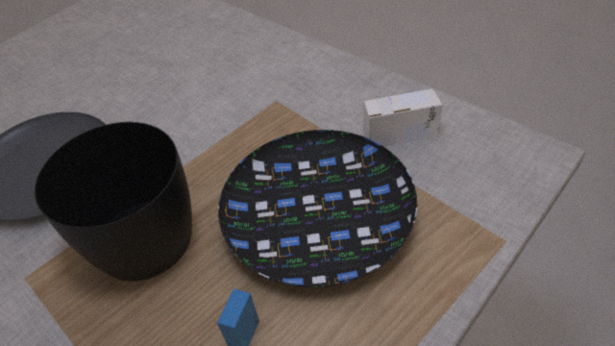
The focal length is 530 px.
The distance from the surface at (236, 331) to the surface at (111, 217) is 26.6 centimetres.
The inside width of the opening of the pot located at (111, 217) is 14.8 centimetres.
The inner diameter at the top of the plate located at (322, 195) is 23.8 centimetres.
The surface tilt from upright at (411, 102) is 90°.
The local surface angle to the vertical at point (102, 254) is 5°.
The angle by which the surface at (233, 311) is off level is 0°.
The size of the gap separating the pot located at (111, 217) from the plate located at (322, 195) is 3.1 centimetres.
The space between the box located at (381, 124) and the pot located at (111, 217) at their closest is 24.4 centimetres.
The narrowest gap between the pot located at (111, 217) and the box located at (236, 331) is 10.0 centimetres.
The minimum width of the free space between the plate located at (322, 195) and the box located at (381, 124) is 0.7 centimetres.
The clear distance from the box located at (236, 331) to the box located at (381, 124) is 28.3 centimetres.
